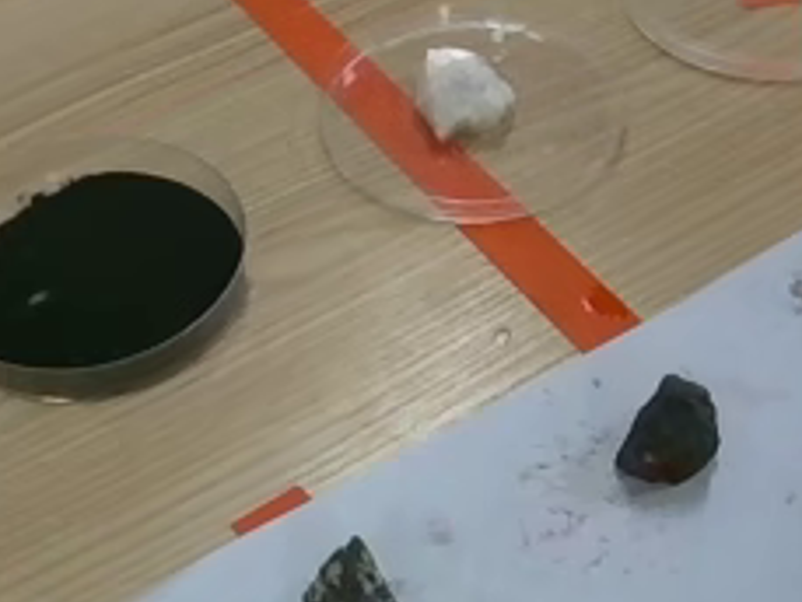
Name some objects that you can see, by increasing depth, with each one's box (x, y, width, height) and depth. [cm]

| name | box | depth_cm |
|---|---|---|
| dark rock | [616, 374, 105, 112] | 32.3 |
| white rock | [417, 46, 98, 98] | 40.9 |
| petri dish | [319, 7, 304, 217] | 41.4 |

